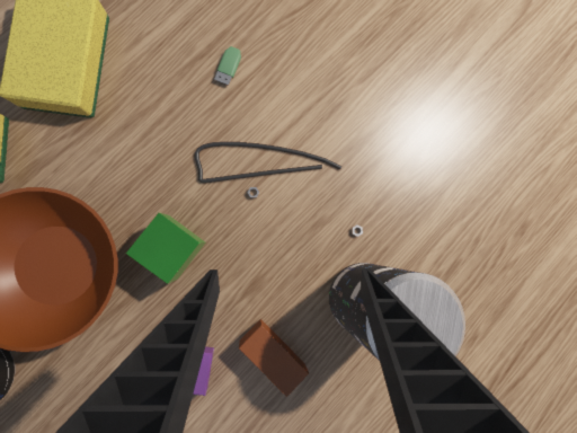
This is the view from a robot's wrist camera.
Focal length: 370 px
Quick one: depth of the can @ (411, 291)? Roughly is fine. About 0.23 m.
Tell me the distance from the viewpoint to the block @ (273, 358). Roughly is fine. 0.31 m, roughly.
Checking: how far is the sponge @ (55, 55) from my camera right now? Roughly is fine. That's 0.31 m.
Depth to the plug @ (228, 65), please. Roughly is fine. Depth: 0.35 m.
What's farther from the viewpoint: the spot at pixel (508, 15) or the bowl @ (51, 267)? I'd go with the spot at pixel (508, 15).
